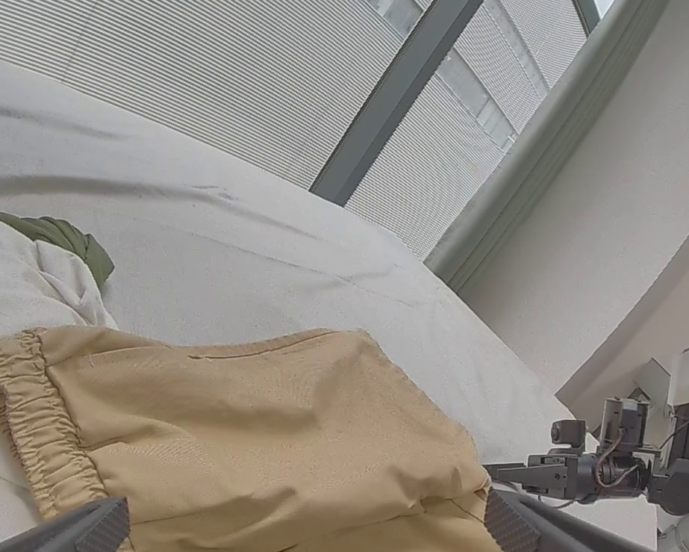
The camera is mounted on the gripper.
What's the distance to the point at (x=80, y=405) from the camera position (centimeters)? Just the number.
14.6
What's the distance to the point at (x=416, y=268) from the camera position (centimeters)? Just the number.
134.4
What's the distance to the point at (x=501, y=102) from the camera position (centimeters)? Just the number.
170.2
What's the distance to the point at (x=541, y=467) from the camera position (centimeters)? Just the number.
39.1
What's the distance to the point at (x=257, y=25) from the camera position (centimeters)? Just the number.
109.0
